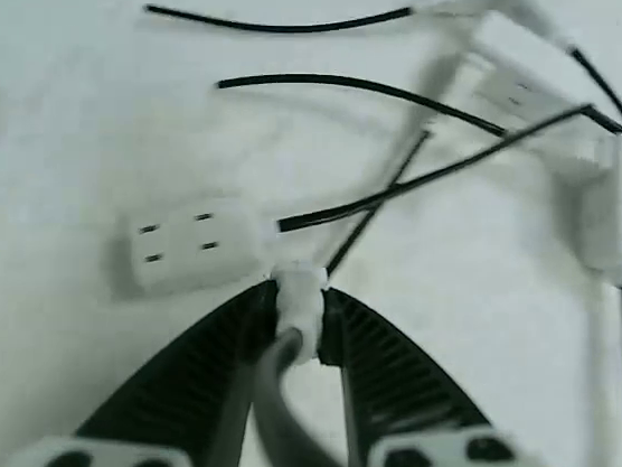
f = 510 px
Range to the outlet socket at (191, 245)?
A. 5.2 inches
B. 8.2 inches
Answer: B. 8.2 inches
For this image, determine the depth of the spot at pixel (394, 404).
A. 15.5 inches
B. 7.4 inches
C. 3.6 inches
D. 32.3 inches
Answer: C. 3.6 inches
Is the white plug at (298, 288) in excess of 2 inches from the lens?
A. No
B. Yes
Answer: B. Yes
